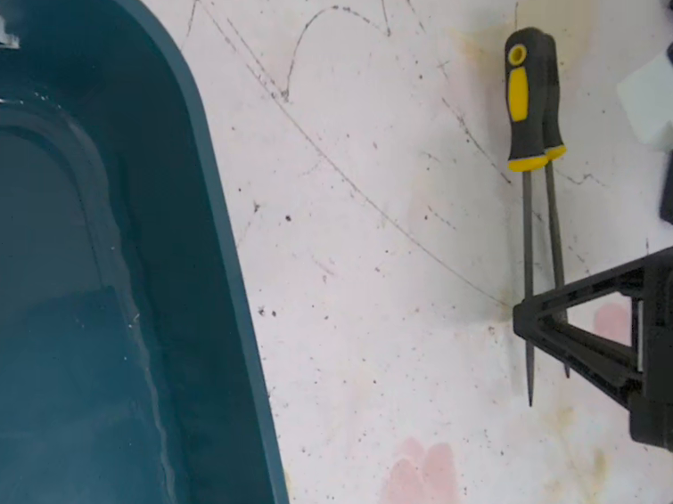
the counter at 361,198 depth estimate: 12 inches.
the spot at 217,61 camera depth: 11 inches.
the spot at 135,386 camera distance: 9 inches.
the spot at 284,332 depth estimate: 11 inches.
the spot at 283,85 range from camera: 11 inches.
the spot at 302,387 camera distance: 11 inches.
